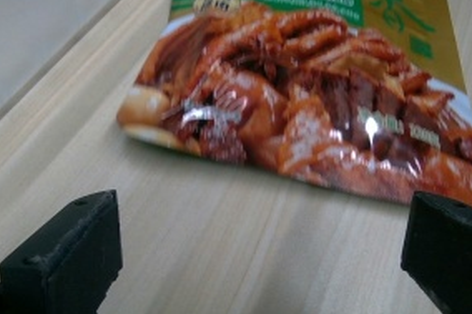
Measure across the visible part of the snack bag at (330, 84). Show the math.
Actual size ≈ 15.8 cm
Edge pixels: (144, 63), (468, 101)
Size in pixels = √((468 - 144)² + (101 - 63)²) = 326 px
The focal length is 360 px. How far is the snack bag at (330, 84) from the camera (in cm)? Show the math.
Depth = focal length · actual size / size in pixels = 360 · 15.8 / 326 = 17.4 cm
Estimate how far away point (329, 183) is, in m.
0.153
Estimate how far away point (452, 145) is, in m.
0.162
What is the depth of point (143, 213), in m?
0.142
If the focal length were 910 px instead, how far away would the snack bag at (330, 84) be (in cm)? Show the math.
Depth = focal length · actual size / size in pixels = 910 · 15.8 / 326 = 44.1 cm
